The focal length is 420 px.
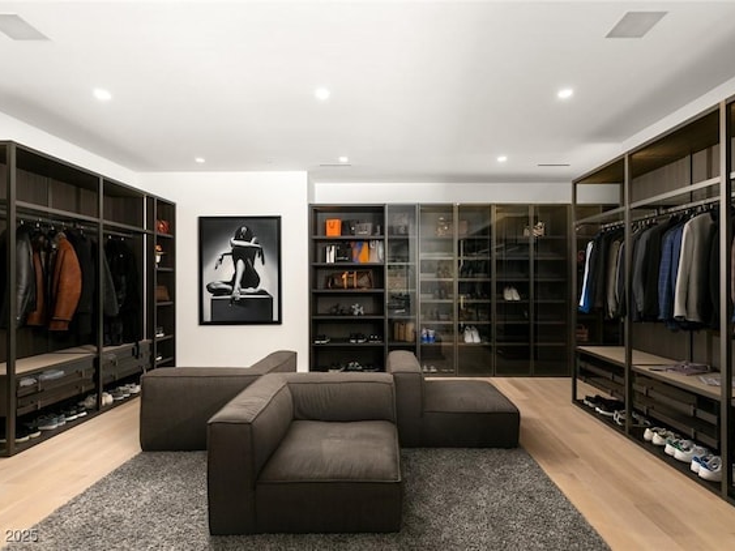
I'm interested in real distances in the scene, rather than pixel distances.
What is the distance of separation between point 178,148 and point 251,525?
3.96m

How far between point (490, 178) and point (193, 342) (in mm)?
4601

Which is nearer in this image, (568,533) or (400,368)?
(568,533)

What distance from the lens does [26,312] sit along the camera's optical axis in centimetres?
345

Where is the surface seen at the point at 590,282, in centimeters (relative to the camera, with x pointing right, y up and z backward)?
(221, -7, -409)

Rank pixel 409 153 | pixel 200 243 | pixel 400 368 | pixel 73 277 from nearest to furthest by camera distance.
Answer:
pixel 400 368 → pixel 73 277 → pixel 409 153 → pixel 200 243

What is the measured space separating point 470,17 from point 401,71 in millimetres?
693

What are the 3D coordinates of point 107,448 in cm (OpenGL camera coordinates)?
(-195, -130, -324)

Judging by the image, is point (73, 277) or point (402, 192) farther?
point (402, 192)

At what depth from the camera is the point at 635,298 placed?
10.7 feet

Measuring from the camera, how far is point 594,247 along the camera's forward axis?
407cm

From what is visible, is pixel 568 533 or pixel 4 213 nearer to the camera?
pixel 568 533

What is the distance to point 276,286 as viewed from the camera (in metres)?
5.58

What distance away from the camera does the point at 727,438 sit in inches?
92.6

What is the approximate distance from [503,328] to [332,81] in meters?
4.01

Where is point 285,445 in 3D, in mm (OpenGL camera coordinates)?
(-448, -932, -2321)

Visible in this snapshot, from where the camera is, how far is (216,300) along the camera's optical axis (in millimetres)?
5596

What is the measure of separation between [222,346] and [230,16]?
4174mm

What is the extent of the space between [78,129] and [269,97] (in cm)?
211

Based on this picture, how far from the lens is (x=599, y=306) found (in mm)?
3964

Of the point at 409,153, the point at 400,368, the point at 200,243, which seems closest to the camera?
the point at 400,368

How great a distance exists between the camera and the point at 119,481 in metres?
2.66

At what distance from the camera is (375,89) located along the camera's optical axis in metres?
3.17
